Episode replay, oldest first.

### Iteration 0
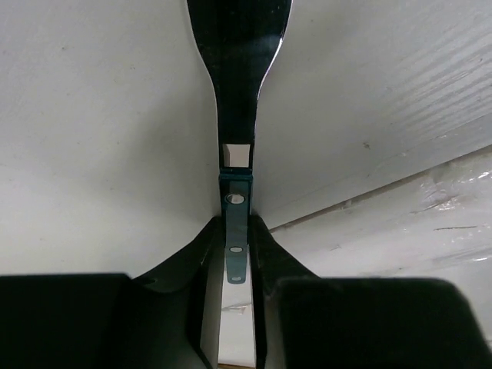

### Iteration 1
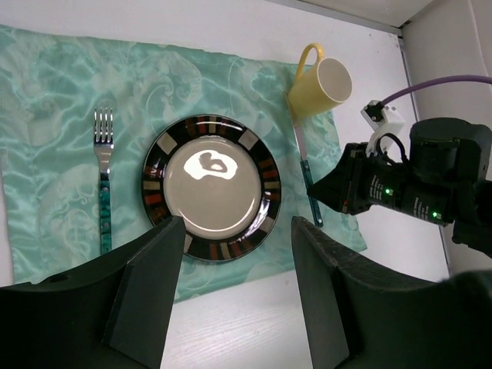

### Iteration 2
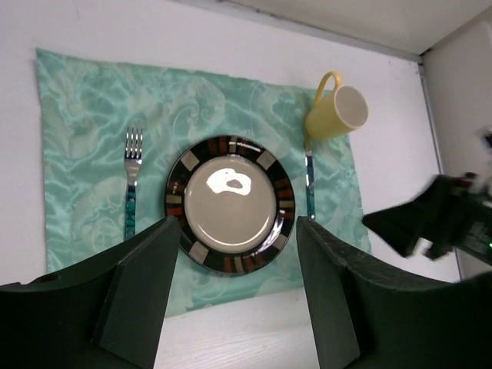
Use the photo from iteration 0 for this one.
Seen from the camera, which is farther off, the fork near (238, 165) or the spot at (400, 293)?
The fork near (238, 165)
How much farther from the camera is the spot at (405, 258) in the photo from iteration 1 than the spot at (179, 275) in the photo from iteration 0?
58.4 cm
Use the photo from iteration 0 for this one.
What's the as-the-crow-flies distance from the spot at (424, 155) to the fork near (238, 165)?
Approximately 6.7 cm
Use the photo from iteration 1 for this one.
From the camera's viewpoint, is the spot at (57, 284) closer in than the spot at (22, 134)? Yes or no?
Yes
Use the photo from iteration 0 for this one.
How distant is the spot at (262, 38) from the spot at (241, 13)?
Approximately 0.8 cm
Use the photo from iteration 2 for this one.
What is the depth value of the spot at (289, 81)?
Approximately 59.9 cm
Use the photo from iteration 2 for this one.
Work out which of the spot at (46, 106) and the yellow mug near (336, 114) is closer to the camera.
The spot at (46, 106)
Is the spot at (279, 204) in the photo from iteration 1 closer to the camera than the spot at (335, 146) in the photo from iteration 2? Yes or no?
Yes
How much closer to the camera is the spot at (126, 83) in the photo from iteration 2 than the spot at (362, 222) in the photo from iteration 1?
15.5 cm
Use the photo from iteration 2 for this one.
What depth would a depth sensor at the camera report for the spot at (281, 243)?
Approximately 50.2 cm
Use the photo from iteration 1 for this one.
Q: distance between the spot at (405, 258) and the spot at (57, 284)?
Approximately 72.3 cm
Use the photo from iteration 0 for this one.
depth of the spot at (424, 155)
Approximately 10.7 cm
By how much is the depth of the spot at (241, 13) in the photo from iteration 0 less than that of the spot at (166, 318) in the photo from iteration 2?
35.8 cm
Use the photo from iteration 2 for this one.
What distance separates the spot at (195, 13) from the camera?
Approximately 53.7 cm
